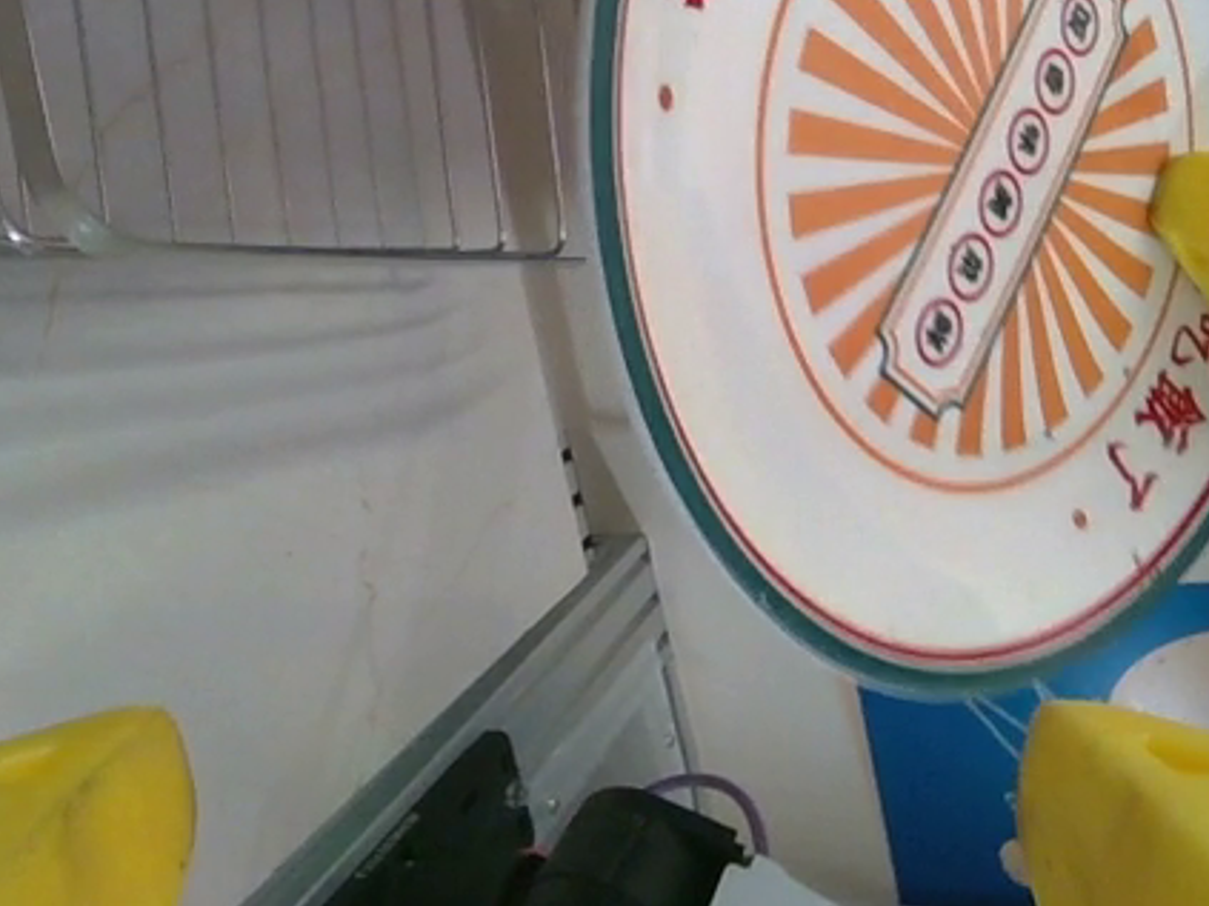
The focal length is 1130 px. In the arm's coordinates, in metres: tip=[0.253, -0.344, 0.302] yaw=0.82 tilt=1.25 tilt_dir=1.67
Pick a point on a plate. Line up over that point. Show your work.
Plate: pixel (956, 147)
Going straight down, the gripper lands: left of the picture
Gap right in the picture ≈ 0.085 m
Gap up in the picture ≈ 0.095 m
Picture right, in the arm's axes = (cos(yaw), sin(yaw)) = (cos(0.82), sin(0.82)) = (0.682, 0.731)
Picture up, in the arm's axes = (-sin(yaw), cos(yaw)) = (-0.731, 0.682)
Move = gap right × picture right + gap up × picture up = 0.085 × (0.682, 0.731) + 0.095 × (-0.731, 0.682) = (-0.011, 0.127) m
New position = tip + move = (0.253, -0.344) + (-0.011, 0.127) = (0.242, -0.217) m
Distance to move = √((-0.011)² + 0.127²) = 0.127 m
Lined up before moving (within 0.02 m)? 0.127 ≥ 0.02, so no
